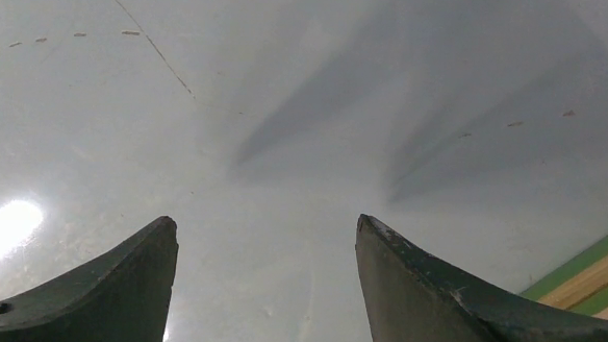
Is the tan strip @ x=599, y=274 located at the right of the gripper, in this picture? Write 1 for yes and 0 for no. 1
